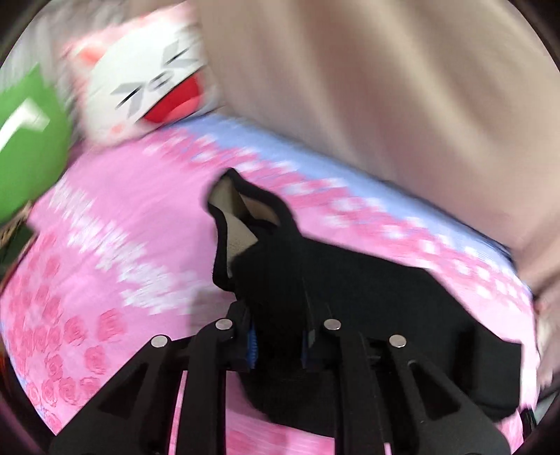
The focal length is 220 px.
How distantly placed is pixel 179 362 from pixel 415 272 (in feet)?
0.938

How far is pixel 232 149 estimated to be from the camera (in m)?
0.432

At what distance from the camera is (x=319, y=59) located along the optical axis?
0.288 meters

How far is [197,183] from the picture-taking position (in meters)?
0.337

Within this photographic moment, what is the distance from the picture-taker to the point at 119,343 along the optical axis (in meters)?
0.148

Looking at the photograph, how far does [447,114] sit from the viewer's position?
0.741 ft

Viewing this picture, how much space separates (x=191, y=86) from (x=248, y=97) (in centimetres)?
14.1

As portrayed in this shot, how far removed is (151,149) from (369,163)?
0.475m

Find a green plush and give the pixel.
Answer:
(28, 140)

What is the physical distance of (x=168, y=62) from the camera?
12.40 inches

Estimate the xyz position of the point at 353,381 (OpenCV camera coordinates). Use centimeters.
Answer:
(2.1, 4.4, 4.8)

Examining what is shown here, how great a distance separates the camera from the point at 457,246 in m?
0.361

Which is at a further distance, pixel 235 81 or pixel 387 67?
pixel 235 81

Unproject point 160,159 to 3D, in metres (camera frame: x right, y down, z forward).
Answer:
(-0.239, -0.141, 0.369)

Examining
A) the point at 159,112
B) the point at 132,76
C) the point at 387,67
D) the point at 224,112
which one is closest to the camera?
the point at 387,67

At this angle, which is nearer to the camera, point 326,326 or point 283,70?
point 326,326

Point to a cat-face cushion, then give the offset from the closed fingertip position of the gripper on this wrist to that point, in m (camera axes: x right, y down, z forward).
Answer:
(147,84), offset (-0.279, -0.341, 0.184)

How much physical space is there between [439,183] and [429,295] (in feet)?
0.791

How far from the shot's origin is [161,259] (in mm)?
230
